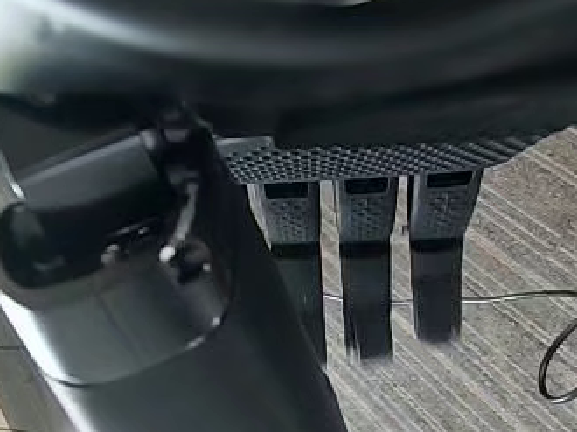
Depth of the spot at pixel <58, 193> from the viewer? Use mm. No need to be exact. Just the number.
63
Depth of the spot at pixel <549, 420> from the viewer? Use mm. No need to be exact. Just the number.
569
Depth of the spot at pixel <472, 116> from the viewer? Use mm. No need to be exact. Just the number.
66
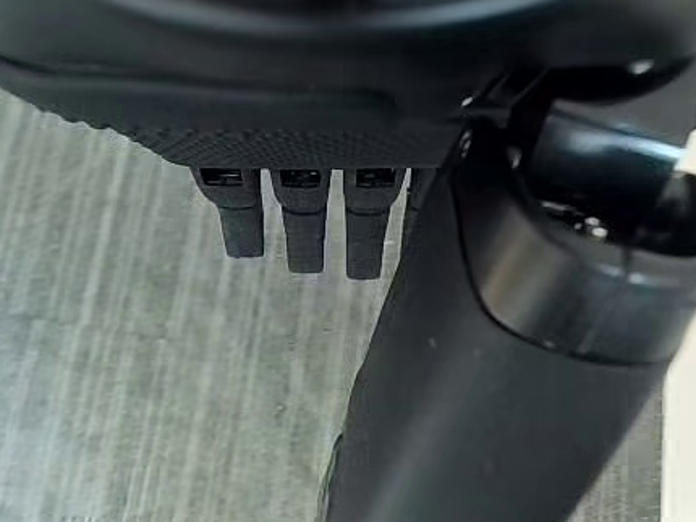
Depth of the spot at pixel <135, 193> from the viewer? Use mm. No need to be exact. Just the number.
615
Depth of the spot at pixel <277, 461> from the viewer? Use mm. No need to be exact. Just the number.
583
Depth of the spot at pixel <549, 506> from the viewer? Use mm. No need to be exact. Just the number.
77
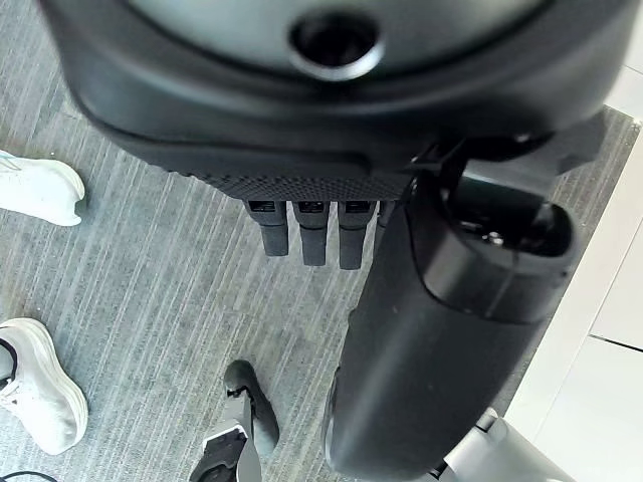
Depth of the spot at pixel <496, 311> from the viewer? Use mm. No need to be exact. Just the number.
61
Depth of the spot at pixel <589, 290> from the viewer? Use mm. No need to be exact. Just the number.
508
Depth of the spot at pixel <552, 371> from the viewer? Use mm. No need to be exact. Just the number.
513
